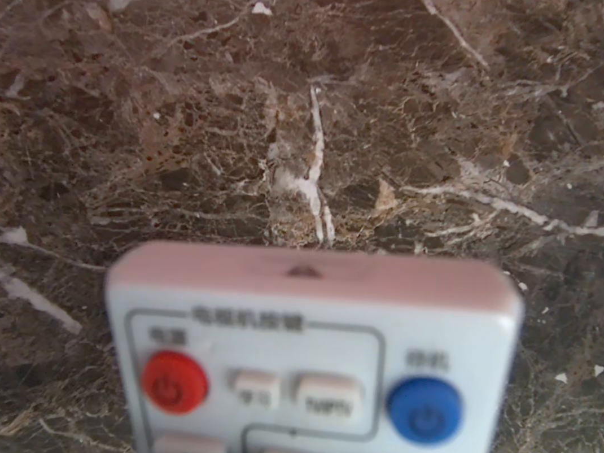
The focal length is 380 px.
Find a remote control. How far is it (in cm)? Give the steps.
Pixel: (315, 372)
Edges: (133, 431), (489, 449)
Size in the image = sqrt((489 - 133)^2 + (449 - 431)^2) = 356 px
Physical size ≈ 4.7 cm
Distance = focal length * physical size / size in the image = 380 * 4.7 / 356 = 5.0 cm
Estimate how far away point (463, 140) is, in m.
0.208
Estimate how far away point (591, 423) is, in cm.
22.1
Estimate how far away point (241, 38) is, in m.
0.177
